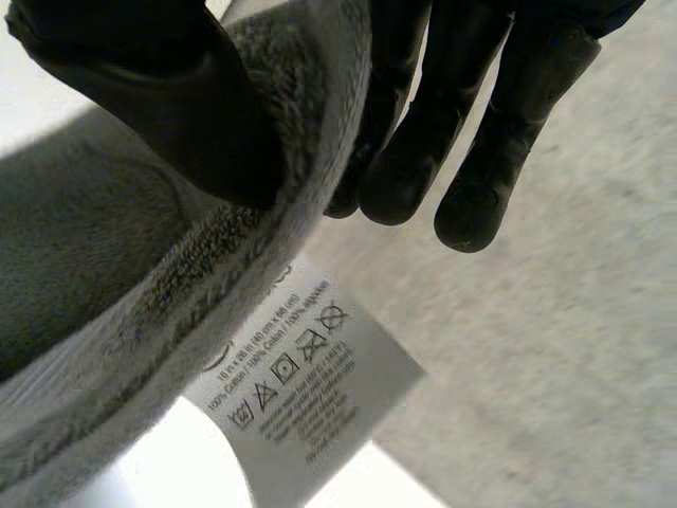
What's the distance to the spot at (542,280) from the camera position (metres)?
0.65 meters.
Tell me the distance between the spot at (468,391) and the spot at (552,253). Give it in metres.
0.26 meters.
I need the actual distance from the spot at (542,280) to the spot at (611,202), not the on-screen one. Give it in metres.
0.15 meters.
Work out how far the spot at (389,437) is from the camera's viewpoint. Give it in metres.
0.71 meters.
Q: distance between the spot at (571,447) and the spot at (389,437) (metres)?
0.28 meters.
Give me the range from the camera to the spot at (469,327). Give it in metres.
0.68 meters.
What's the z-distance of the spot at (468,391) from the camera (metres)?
0.67 meters.
